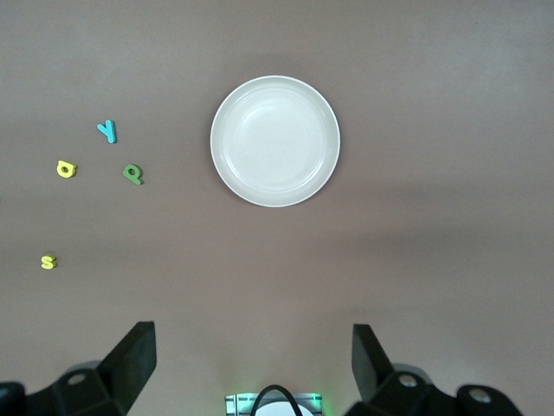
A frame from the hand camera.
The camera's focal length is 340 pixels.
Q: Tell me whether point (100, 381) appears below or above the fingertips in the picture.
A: below
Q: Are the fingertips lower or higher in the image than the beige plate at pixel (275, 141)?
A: lower
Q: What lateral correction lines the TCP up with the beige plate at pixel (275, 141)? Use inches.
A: 0.4 inches to the right
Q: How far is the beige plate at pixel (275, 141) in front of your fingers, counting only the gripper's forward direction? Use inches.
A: roughly 15.0 inches
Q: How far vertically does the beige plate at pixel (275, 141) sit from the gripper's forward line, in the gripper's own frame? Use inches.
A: 4.8 inches up
